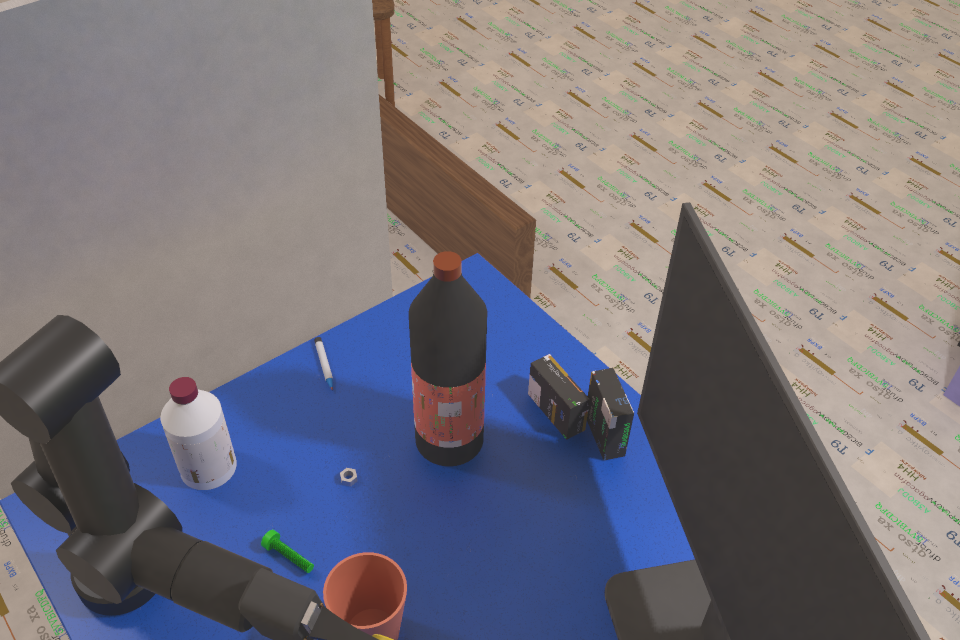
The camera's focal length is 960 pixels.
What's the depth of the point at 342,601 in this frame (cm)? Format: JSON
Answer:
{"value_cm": 103.4}
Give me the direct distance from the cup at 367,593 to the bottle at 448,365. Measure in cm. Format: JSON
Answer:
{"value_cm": 26.4}
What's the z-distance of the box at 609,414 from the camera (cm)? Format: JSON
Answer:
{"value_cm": 116.2}
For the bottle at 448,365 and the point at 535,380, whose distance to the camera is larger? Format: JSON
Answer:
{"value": "point at 535,380"}
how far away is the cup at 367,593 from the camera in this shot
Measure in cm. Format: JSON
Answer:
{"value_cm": 105.5}
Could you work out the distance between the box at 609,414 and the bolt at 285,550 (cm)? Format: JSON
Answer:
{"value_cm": 41.2}
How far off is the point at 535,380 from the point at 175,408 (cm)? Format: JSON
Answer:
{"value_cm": 44.8}
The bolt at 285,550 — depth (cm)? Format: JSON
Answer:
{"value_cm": 110.8}
